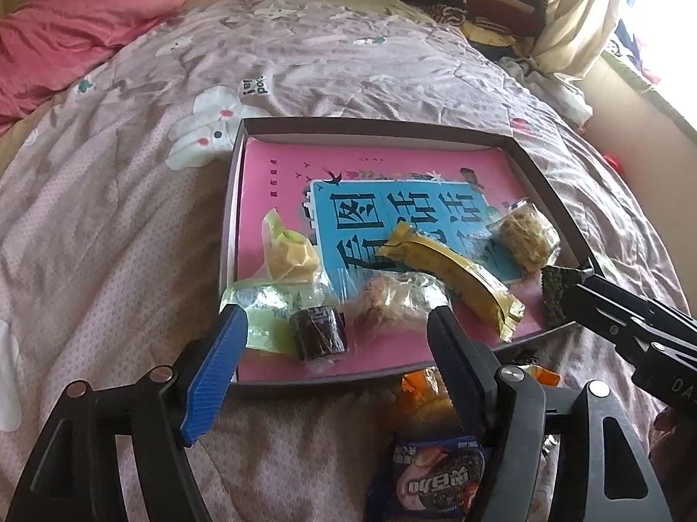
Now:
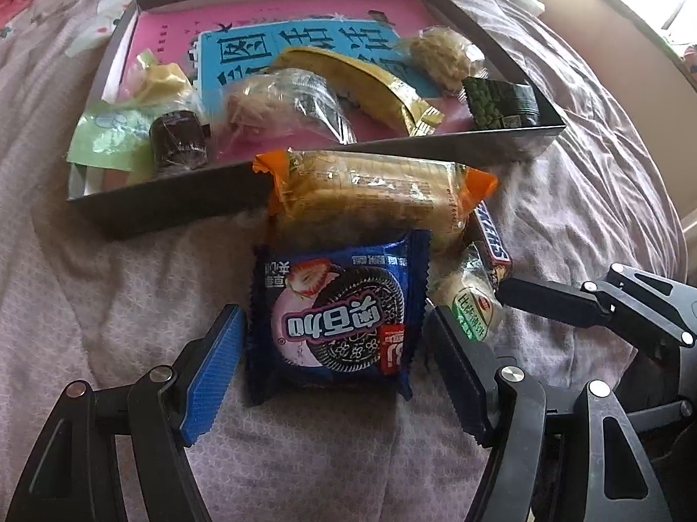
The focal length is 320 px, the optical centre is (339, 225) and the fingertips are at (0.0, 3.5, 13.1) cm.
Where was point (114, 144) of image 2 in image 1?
[260, 326]
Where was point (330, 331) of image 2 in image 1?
[435, 488]
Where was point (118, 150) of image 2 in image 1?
[266, 332]
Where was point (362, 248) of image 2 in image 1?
[465, 437]
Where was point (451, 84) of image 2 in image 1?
[531, 268]
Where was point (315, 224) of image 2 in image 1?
[435, 420]
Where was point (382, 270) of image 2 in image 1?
[475, 450]
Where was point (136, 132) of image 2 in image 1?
[278, 313]
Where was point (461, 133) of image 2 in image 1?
[538, 335]
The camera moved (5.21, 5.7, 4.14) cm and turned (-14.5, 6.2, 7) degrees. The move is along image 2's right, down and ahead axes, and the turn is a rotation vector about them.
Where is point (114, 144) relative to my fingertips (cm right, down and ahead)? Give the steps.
In image 1: (260, 326)
Lens distortion: too large to triangulate
Depth ≈ 12.1 cm
Right of the camera ≈ -10.8 cm
Down from the camera ≈ -3.9 cm
Offset = (right, down, depth) - fingertips = (-10.8, -3.9, 12.1) - (0.0, 3.5, 13.1) = (-10.8, -7.4, -1.0) cm
Between the fingers? no
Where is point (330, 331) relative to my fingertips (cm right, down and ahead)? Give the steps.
In image 1: (435, 488)
Lens distortion: too large to triangulate
Depth ≈ 11.1 cm
Right of the camera = (x - centre x) × depth / focal length = (330 - 339) × 11.1 / 320 = -0.3 cm
Down from the camera = (y - centre y) × depth / focal length = (331 - 225) × 11.1 / 320 = 3.7 cm
Offset = (right, down, depth) - fingertips = (-0.3, 3.7, 11.1) - (0.0, 3.5, 13.1) = (-0.3, 0.2, -2.0) cm
Between the fingers? yes
